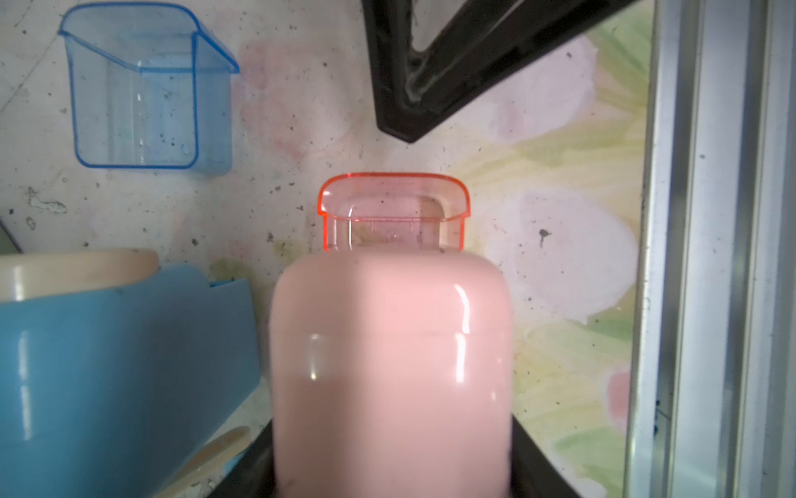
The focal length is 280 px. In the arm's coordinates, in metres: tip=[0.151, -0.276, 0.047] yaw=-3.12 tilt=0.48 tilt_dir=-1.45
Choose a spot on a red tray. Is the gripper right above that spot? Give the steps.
Red tray: pixel (392, 211)
Spot straight below the gripper: (397, 354)
Error right in the picture ≈ -0.002 m
Error up in the picture ≈ 0.064 m
Picture right, in the arm's axes = (cos(yaw), sin(yaw)) = (cos(-3.12), sin(-3.12)) = (-1.000, -0.022)
Picture up, in the arm's axes = (-sin(yaw), cos(yaw)) = (0.022, -1.000)
Move = error right × picture right + error up × picture up = -0.002 × (-1.000, -0.022) + 0.064 × (0.022, -1.000) = (0.003, -0.064) m
Target = tip + move = (0.151, -0.276) + (0.003, -0.064) = (0.154, -0.340) m
Length of the move = √(0.003² + (-0.064)²) = 0.064 m
Lined up (within 0.02 m)? 0.064 ≥ 0.02, so no
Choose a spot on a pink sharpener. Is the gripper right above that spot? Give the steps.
Pink sharpener: pixel (390, 367)
Spot straight below the gripper: (397, 354)
Error right in the picture ≈ 0.002 m
Error up in the picture ≈ 0.027 m (measured parallel to the ground, though from here the point appears below the landing spot)
Picture right, in the arm's axes = (cos(yaw), sin(yaw)) = (cos(-3.12), sin(-3.12)) = (-1.000, -0.022)
Picture up, in the arm's axes = (-sin(yaw), cos(yaw)) = (0.022, -1.000)
Move = error right × picture right + error up × picture up = 0.002 × (-1.000, -0.022) + 0.027 × (0.022, -1.000) = (-0.001, -0.027) m
Target = tip + move = (0.151, -0.276) + (-0.001, -0.027) = (0.150, -0.303) m
Length of the move = √((-0.001)² + (-0.027)²) = 0.027 m
Lined up (within 0.02 m)? 0.027 ≥ 0.02, so no
